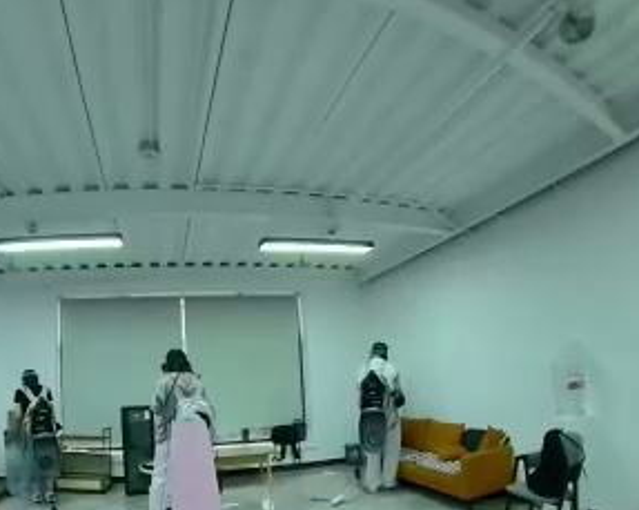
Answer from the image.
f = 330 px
What distance separates the spot at (408,87) from the camera? Roughly is fine. -> 2.3 m
Camera-to-spot at (154,332) range? Roughly is fine. -> 4.4 m
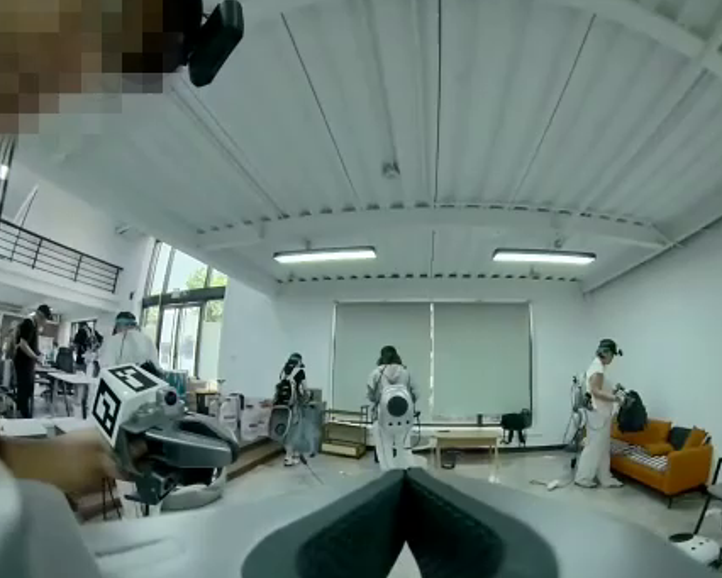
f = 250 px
What distance separates the spot at (448,131) from the camera? Roughly is fine. -> 1.7 m
Camera-to-spot at (319,426) range? Roughly is fine. -> 4.0 m
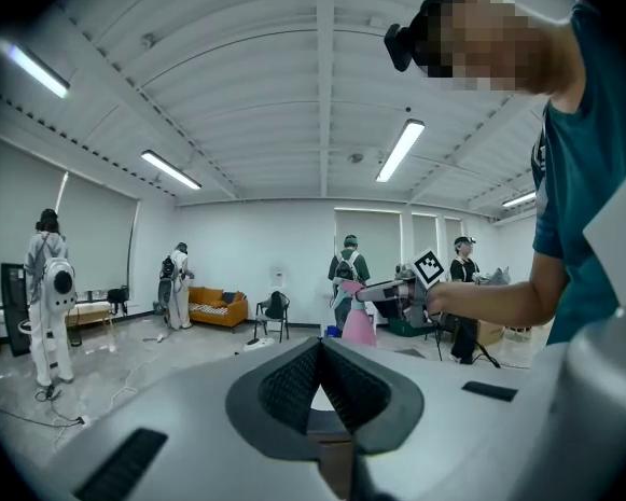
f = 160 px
What distance separates the spot at (380,237) from the camera? Roughly is fine. -> 3.7 m
Camera-to-spot at (349,207) range? Roughly is fine. -> 3.7 m
